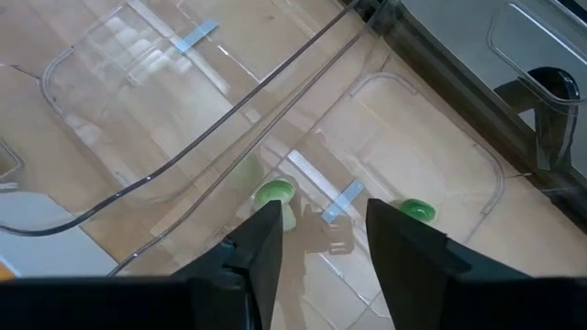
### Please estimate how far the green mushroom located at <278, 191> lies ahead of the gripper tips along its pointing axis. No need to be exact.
9 cm.

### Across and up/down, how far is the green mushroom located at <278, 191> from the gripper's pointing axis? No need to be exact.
Left: 2 cm, down: 3 cm.

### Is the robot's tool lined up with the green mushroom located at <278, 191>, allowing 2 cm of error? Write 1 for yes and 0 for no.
0

